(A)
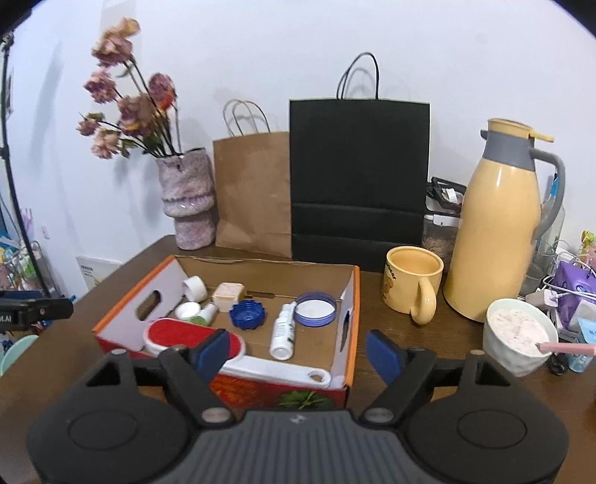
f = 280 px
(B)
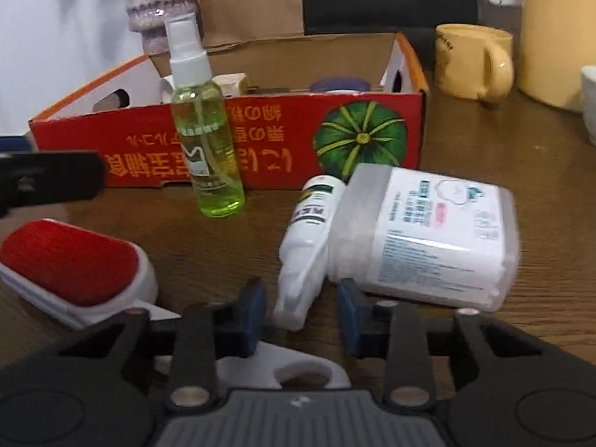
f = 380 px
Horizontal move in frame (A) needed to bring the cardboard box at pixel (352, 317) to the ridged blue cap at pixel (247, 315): left.
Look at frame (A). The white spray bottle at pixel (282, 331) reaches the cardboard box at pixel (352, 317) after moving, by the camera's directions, 8 centimetres right, 3 centimetres up and 4 centimetres back.
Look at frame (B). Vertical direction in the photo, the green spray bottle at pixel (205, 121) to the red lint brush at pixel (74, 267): down.
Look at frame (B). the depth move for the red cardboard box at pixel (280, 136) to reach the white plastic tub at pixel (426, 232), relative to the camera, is closer
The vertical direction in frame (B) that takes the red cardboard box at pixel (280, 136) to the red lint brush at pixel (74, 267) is down.
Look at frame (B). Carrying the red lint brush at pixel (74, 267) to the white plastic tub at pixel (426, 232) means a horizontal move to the right in the frame.
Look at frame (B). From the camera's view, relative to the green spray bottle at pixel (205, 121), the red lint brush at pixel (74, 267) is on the left.
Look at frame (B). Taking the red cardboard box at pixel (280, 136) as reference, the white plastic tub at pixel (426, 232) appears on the right side in the photo.
